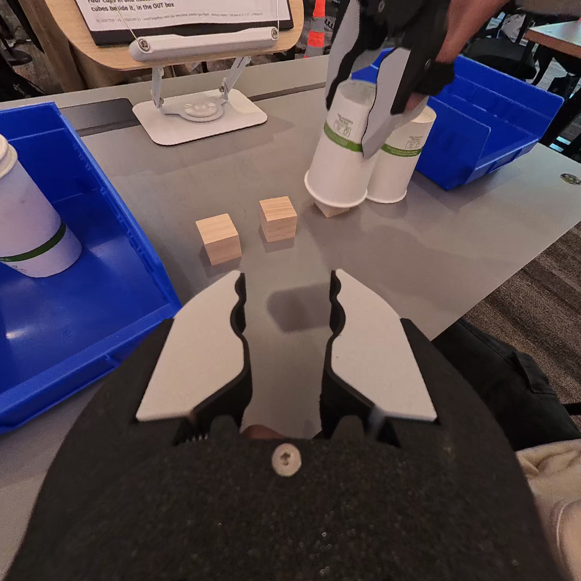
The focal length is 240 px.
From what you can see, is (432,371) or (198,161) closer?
(432,371)

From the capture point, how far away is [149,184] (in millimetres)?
367

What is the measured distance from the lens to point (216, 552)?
0.038 m

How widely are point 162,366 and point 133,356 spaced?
11mm

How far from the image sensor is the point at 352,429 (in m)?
0.057

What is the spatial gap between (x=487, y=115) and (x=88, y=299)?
711 mm

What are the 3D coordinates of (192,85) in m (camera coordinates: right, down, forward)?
(-0.220, -0.462, 0.549)

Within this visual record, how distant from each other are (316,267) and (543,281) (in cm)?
161.4

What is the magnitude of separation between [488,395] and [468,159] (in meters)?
0.359

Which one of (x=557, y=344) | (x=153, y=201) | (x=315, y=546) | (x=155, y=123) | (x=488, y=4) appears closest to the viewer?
(x=315, y=546)

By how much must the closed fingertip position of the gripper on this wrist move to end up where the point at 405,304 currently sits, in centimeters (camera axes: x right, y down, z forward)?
(13.7, 2.6, 14.5)

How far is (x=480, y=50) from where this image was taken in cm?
173.5

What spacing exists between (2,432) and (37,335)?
0.313ft

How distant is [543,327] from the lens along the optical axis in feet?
3.715

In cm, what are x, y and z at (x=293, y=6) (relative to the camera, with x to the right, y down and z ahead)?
(0.4, -44.4, 38.1)

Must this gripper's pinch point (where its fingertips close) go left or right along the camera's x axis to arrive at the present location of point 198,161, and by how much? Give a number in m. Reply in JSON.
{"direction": "left", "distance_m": 0.151}

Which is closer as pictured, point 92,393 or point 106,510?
point 106,510

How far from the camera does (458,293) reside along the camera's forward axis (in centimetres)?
30.2

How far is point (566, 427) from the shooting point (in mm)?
358

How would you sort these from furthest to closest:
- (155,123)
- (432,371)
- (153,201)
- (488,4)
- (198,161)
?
(155,123) > (198,161) > (153,201) > (488,4) > (432,371)

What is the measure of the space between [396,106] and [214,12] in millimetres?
315

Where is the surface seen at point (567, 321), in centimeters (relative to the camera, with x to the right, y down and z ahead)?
(131.8, 14.8, 115.9)

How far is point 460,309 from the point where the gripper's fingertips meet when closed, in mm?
253

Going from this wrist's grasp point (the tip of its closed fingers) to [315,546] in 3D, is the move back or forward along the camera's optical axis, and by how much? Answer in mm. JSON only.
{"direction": "back", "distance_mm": 105}

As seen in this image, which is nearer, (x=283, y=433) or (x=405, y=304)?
(x=283, y=433)

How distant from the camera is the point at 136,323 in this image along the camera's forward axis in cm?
20.1

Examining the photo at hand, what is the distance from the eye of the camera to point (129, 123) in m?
0.451
